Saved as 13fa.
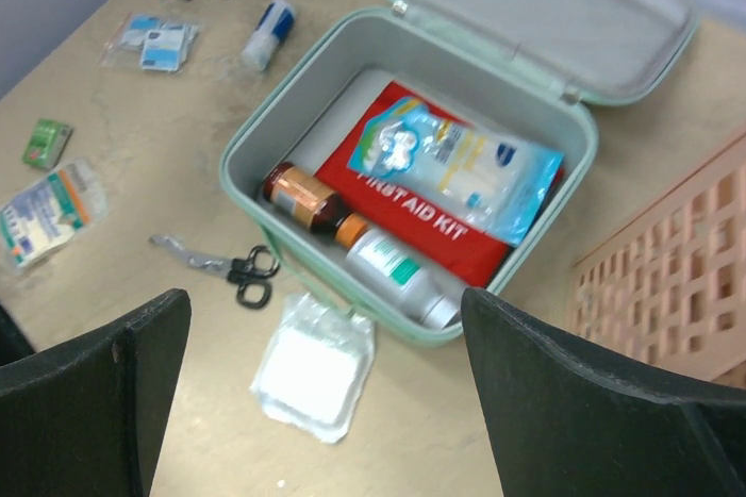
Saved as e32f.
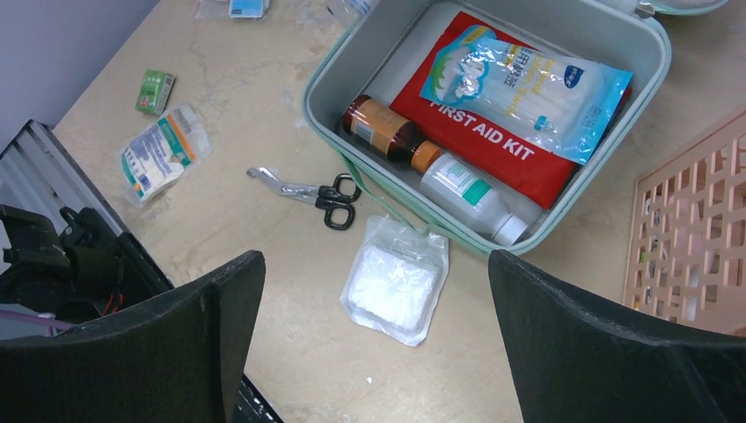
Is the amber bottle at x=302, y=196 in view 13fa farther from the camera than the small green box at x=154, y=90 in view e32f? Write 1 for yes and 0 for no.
0
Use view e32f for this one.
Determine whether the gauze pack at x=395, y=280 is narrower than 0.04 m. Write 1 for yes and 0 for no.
0
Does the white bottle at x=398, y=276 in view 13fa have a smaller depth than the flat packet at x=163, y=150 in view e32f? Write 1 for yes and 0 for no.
1
